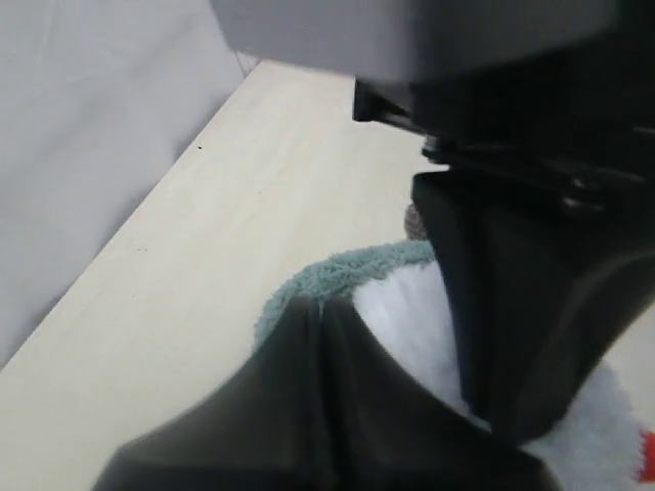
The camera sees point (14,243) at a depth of 46 cm.
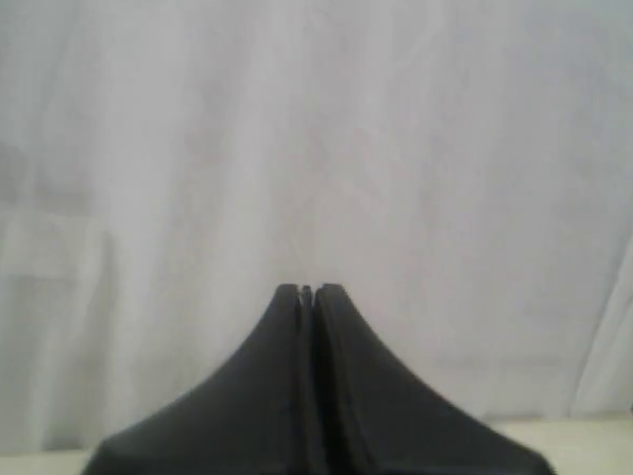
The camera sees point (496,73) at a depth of 70 cm.
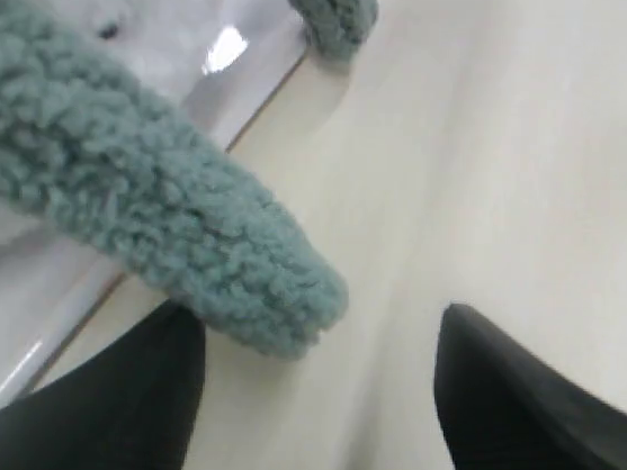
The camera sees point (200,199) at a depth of 10 cm.
